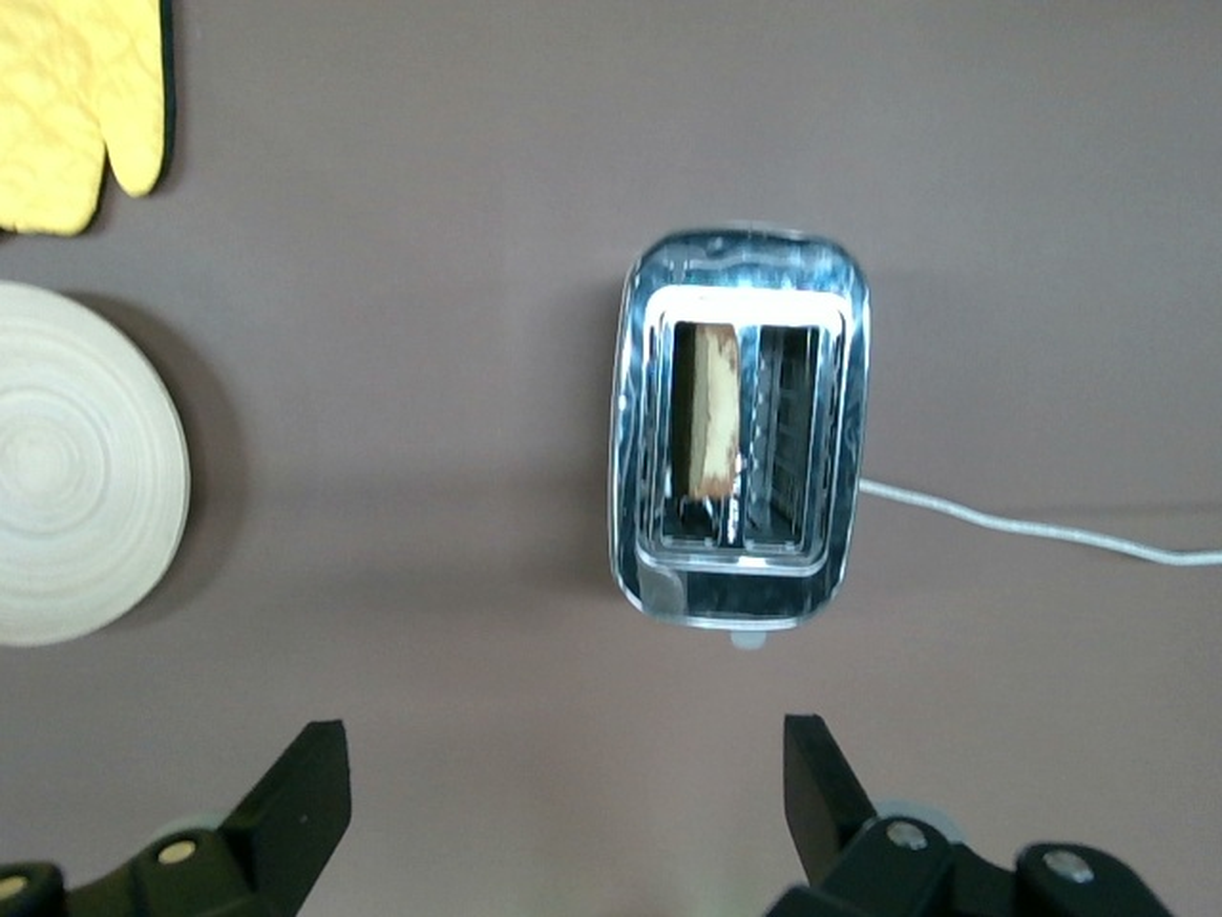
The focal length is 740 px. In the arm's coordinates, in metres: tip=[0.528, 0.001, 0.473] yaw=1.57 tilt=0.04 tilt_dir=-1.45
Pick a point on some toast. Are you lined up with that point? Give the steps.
Toast: pixel (713, 411)
Where the gripper would land: (613, 498)
Error right in the picture ≈ 0.061 m
Error up in the picture ≈ 0.055 m
Picture right, in the arm's axes = (cos(yaw), sin(yaw)) = (cos(1.57), sin(1.57)) = (0.001, 1.000)
Picture up, in the arm's axes = (-sin(yaw), cos(yaw)) = (-1.000, 0.001)
Move = error right × picture right + error up × picture up = 0.061 × (0.001, 1.000) + 0.055 × (-1.000, 0.001) = (-0.055, 0.061) m
Target = tip + move = (0.528, 0.001) + (-0.055, 0.061) = (0.473, 0.062) m
Distance to move = √((-0.055)² + 0.061²) = 0.082 m
Lined up (within 0.02 m)? 0.082 ≥ 0.02, so no
